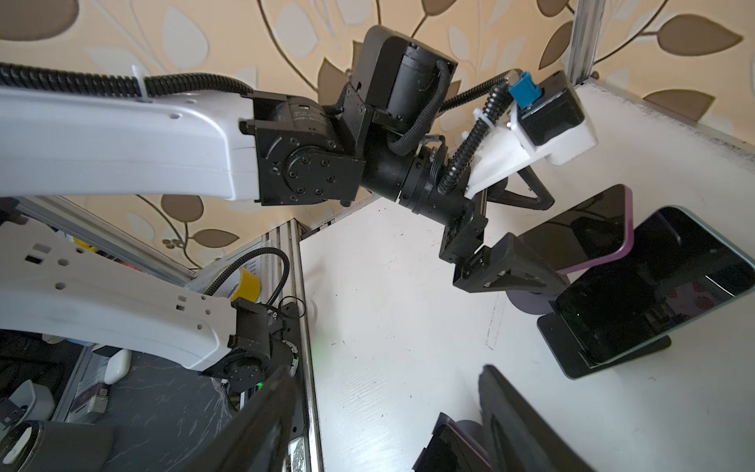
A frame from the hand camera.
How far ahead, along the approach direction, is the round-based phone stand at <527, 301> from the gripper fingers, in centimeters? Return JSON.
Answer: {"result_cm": 22.0}
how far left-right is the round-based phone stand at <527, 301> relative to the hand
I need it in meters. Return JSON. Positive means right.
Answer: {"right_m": 0.192}
